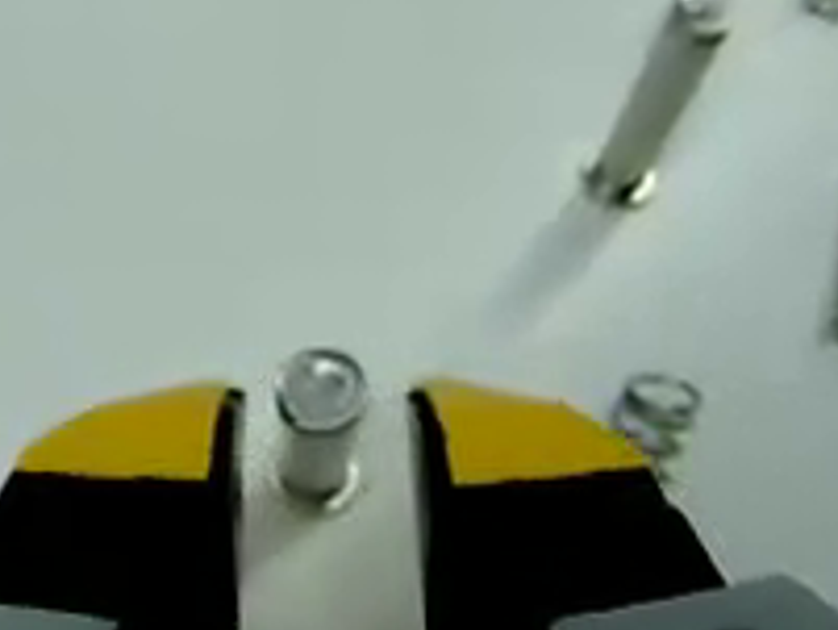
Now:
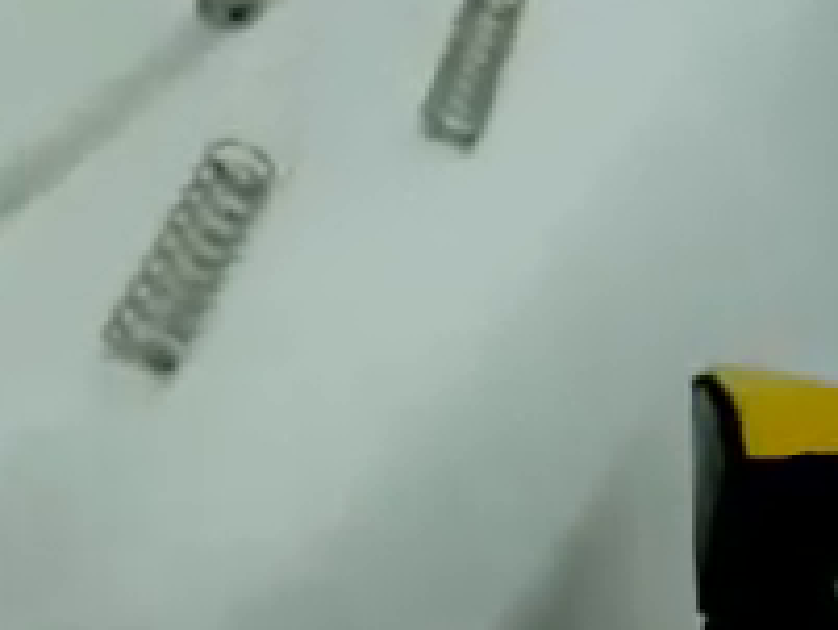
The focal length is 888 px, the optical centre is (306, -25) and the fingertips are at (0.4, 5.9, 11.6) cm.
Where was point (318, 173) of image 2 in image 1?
[736, 395]
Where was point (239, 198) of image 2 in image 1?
[669, 435]
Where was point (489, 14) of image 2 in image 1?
out of view
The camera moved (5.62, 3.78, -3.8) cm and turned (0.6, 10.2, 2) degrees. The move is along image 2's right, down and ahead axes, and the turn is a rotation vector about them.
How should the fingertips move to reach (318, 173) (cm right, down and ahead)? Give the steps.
Same point in image 1: (736, 395)
Lens distortion: too large to triangulate
Estimated depth ≈ 19.9 cm
Right of the camera = (x - centre x) · depth / focal length = (318 - 306) · 19.9 / 888 = 0.3 cm
Down from the camera = (y - centre y) · depth / focal length = (173 - (-25)) · 19.9 / 888 = 4.4 cm
Offset = (right, down, depth) - fingertips = (0.3, 4.4, 19.9) - (0.4, 5.9, 11.6) = (-0.1, -1.5, 8.3) cm
Between the fingers? no
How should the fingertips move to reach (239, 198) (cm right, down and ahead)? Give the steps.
Same point in image 1: (669, 435)
Lens distortion: too large to triangulate
Estimated depth ≈ 19.1 cm
Right of the camera = (x - centre x) · depth / focal length = (239 - 306) · 19.1 / 888 = -1.4 cm
Down from the camera = (y - centre y) · depth / focal length = (198 - (-25)) · 19.1 / 888 = 4.8 cm
Offset = (right, down, depth) - fingertips = (-1.4, 4.8, 19.1) - (0.4, 5.9, 11.6) = (-1.8, -1.1, 7.5) cm
Between the fingers? no
